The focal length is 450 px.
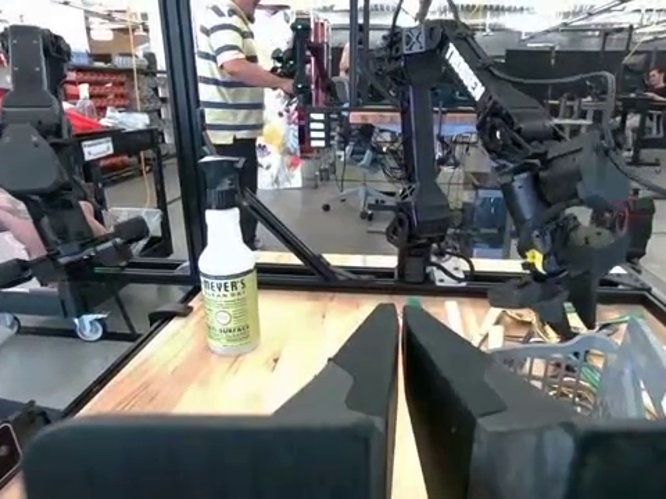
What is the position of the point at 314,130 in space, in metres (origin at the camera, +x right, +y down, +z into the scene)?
(-0.092, -0.608, 2.312)

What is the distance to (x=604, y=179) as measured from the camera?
427 millimetres

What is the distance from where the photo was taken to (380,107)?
7.906 ft

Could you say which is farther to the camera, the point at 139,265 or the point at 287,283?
the point at 139,265

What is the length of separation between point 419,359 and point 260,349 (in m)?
0.530

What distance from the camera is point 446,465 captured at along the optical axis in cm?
7.0

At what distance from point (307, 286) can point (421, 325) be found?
676 mm

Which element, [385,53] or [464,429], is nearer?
[464,429]

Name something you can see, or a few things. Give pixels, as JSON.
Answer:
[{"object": "person", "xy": [239, 83]}]

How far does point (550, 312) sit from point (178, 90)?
1.963 feet

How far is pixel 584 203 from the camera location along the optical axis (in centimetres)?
45.3

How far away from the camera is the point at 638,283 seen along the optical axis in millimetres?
715

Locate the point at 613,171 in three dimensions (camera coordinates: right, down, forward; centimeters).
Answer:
(27.8, -7.8, 42.7)

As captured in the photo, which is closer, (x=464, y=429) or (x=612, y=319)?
(x=464, y=429)

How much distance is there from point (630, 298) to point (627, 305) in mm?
13

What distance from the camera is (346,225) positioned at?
3532 millimetres

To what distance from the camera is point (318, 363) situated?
559 mm

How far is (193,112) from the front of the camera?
69.9 cm
